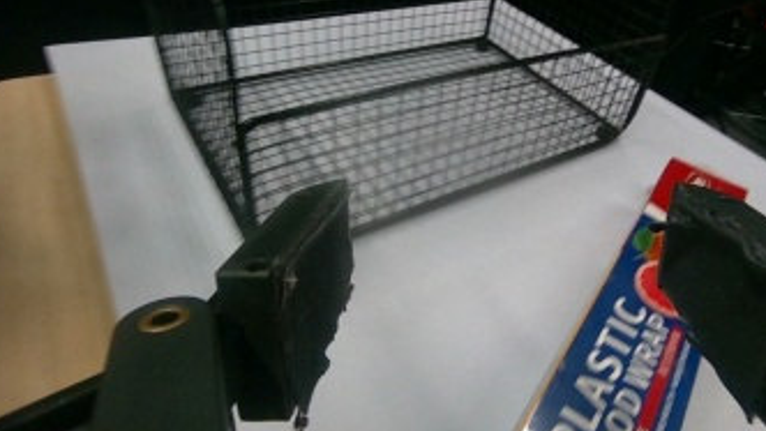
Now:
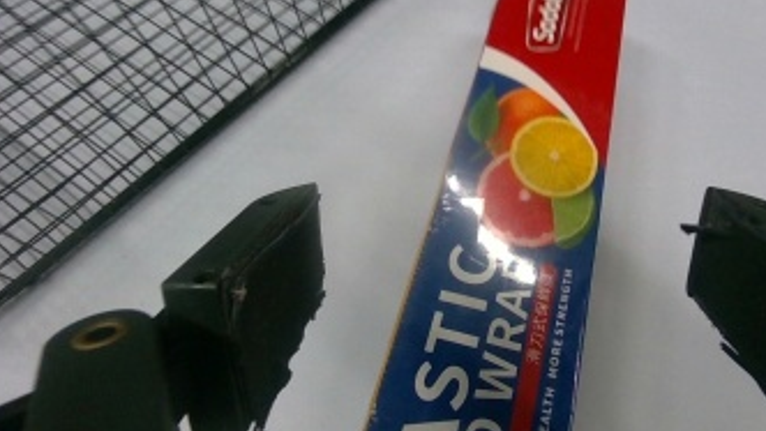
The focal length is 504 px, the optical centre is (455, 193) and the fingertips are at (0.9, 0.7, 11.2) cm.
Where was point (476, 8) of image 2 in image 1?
[626, 189]
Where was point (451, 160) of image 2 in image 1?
[620, 255]
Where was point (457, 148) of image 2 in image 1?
[625, 249]
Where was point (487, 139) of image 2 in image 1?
[645, 250]
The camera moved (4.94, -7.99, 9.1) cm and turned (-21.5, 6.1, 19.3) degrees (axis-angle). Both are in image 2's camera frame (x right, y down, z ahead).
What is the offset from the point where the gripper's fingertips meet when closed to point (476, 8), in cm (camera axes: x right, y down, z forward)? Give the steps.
In image 1: (626, 189)
Lens distortion: small
Without the rotation = (626, 189) rotated by (21.5, -6.1, -19.3) degrees = (537, -57)
Shift in y = -57 - 8 = -65 px
Pixels from centre = -57 - 193 = -250 px
Depth = (focal length * move down - pixels from centre * move ahead) / shift = (504 * (-7.99) - (-250) * 9.1) / (-65) = (-4026.96 - (-2275)) / (-65) = -1751.96 / (-65) = 27.0 cm
Right of the camera = (x - centre x) * depth / focal length = (476 - 455) * 27.0 / 504 = 1.1 cm
Down from the camera = (y - centre y) * depth / focal length = (8 - 193) * 27.0 / 504 = -9.9 cm
From the fingertips = (right, down, depth) - fingertips = (1.1, -9.9, 27.0) - (0.9, 0.7, 11.2) = (0.2, -10.6, 15.8) cm
Is that point where the fingertips would close? no
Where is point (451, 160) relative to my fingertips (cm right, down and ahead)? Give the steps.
In image 1: (620, 255)
Lens distortion: small
Without the rotation = (620, 255) rotated by (21.5, -6.1, -19.3) degrees = (548, 16)
Shift in y = 16 - 160 = -144 px
Pixels from centre = 16 - 193 = -177 px
Depth = (focal length * move down - pixels from centre * move ahead) / shift = (504 * (-7.99) - (-177) * 9.1) / (-144) = (-4026.96 - (-1610.7)) / (-144) = -2416.26 / (-144) = 16.8 cm
Right of the camera = (x - centre x) * depth / focal length = (451 - 455) * 16.8 / 504 = -0.1 cm
Down from the camera = (y - centre y) * depth / focal length = (160 - 193) * 16.8 / 504 = -1.1 cm
From the fingertips = (right, down, depth) - fingertips = (-0.1, -1.1, 16.8) - (0.9, 0.7, 11.2) = (-1.0, -1.8, 5.6) cm
Is that point where the fingertips would close? no
